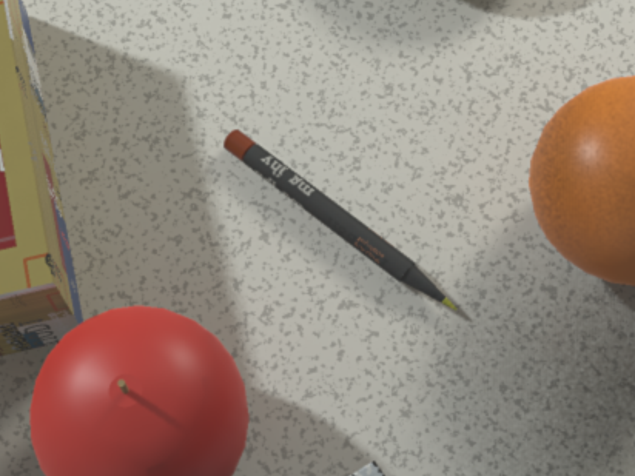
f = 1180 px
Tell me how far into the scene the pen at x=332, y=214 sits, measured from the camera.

Approx. 49.9 cm

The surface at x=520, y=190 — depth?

Approx. 51.5 cm

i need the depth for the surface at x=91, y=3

Approx. 54.9 cm

